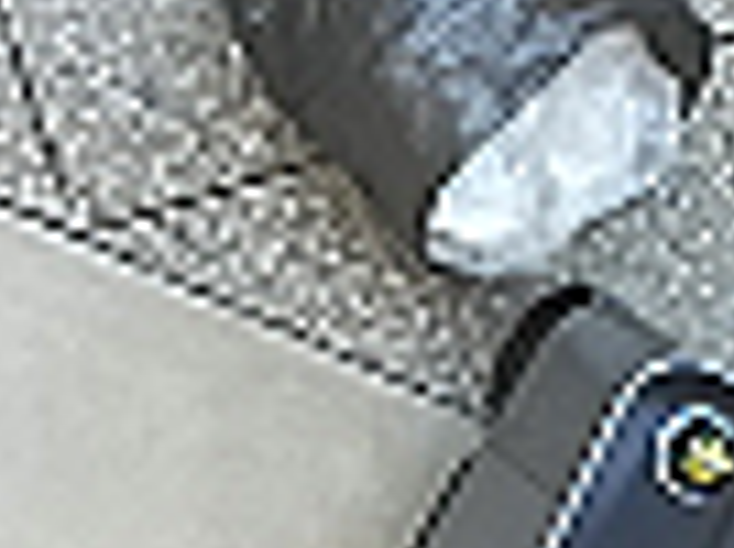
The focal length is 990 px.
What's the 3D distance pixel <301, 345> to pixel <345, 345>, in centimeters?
It's about 3.3 centimeters.
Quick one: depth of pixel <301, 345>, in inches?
31.8 inches, roughly.
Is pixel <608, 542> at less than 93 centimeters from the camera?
yes
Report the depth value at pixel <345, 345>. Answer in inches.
Estimated at 31.8 inches.
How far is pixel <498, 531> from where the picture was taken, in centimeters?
The depth is 60.6 centimeters.
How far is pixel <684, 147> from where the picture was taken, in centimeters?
The camera is 84.7 centimeters from pixel <684, 147>.
